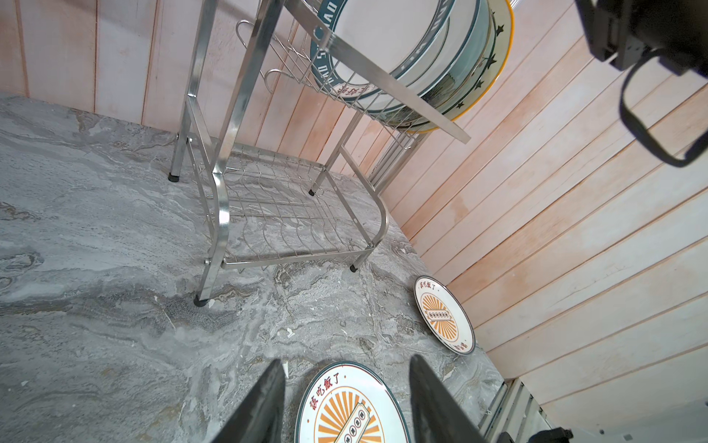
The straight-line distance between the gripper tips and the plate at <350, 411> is 12 inches.
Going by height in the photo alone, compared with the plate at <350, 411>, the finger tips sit higher.
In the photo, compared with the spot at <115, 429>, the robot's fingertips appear higher.
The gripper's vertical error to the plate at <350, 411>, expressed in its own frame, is 11 inches down.
